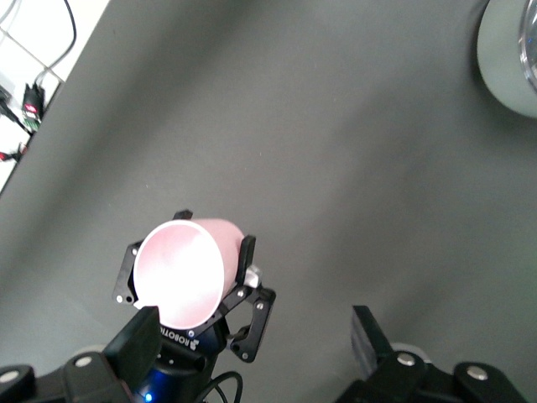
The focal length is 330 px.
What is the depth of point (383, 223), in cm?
61.8
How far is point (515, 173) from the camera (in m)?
0.557
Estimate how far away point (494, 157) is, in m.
0.554
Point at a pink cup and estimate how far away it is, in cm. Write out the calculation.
Pixel: (187, 259)
Opposite edges: (174, 328), (194, 220)
Span in pixels = sqrt((194 - 174)^2 + (328 - 220)^2) = 110 px
Real span: about 8.7 cm
Distance from the camera = focal length * real span / span in pixels = 330 * 8.7 / 110 = 26.1 cm
